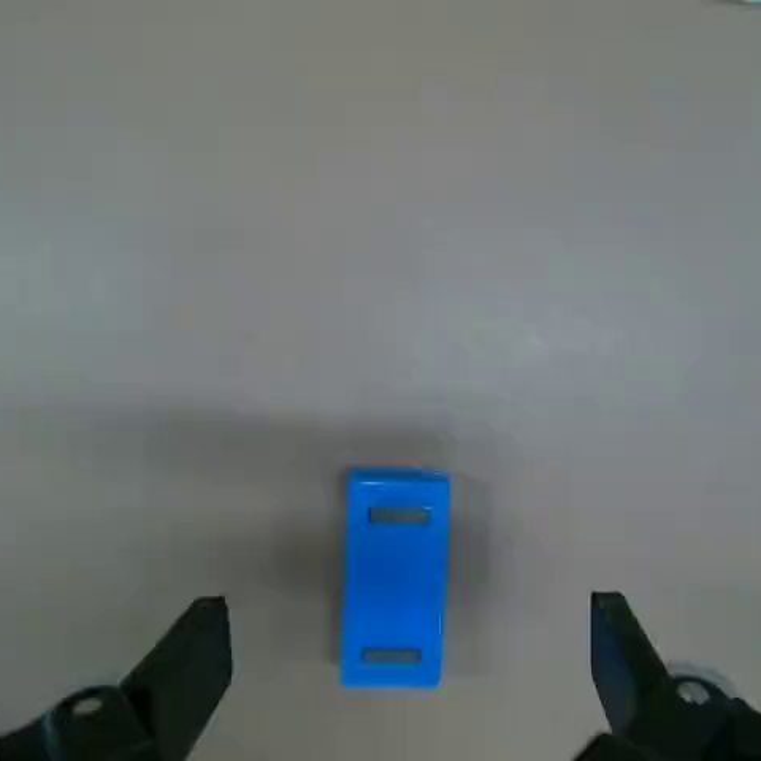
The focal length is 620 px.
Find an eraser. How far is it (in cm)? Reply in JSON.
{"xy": [395, 574], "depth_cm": 31.3}
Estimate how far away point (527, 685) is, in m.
0.34
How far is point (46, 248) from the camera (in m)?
0.34
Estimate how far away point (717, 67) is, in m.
0.34
